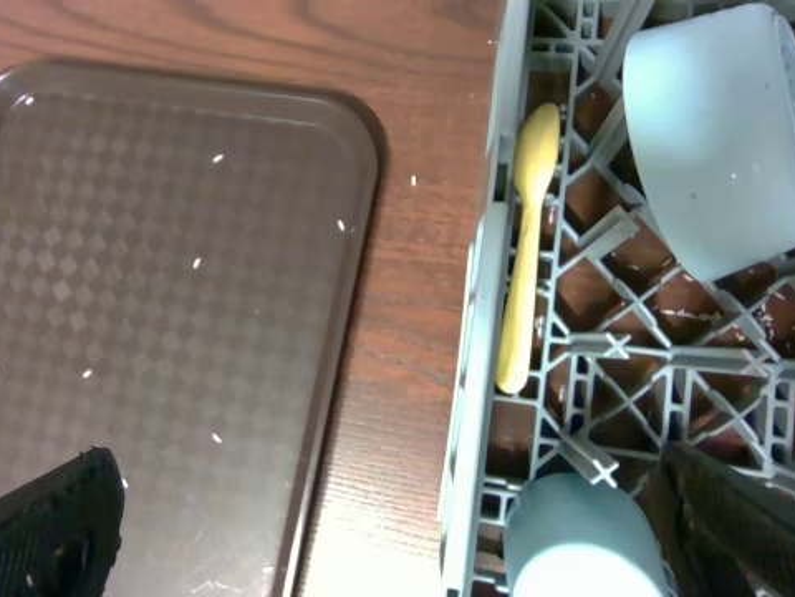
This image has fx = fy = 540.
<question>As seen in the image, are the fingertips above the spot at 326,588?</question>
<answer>Yes.</answer>
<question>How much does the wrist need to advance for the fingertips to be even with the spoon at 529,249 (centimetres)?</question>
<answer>20.3 centimetres.</answer>
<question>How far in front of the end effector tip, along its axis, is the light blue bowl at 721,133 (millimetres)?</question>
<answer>131 millimetres.</answer>
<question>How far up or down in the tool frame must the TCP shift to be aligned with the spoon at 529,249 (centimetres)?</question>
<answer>Down: 2.7 centimetres.</answer>
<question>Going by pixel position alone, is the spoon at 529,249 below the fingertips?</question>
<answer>No.</answer>
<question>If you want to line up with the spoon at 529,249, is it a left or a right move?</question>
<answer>Right.</answer>
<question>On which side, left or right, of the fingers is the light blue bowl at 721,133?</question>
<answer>Right.</answer>
